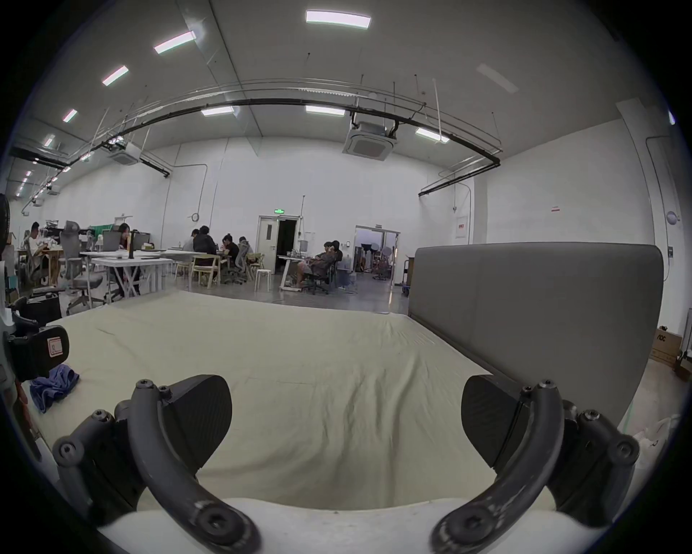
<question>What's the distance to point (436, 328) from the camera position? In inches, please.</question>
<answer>approx. 42.3 in</answer>
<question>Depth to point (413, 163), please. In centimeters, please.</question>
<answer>approx. 729.0 cm</answer>
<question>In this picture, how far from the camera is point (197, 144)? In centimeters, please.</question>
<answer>approx. 583.1 cm</answer>
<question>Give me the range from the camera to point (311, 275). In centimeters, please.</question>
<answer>approx. 454.1 cm</answer>
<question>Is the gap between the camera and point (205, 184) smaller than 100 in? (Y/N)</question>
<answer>N</answer>
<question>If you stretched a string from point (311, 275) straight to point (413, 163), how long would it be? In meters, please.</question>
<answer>approx. 6.428 m</answer>
